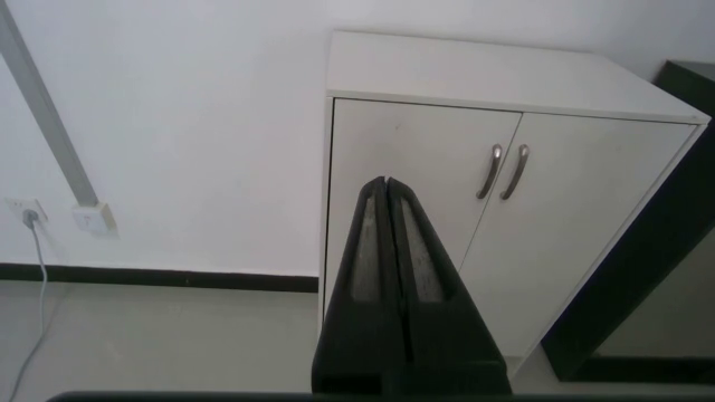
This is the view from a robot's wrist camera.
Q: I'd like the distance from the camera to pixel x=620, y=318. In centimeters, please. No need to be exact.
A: 51 cm from the camera.
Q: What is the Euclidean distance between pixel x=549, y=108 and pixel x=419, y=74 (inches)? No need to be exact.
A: It's about 5 in.
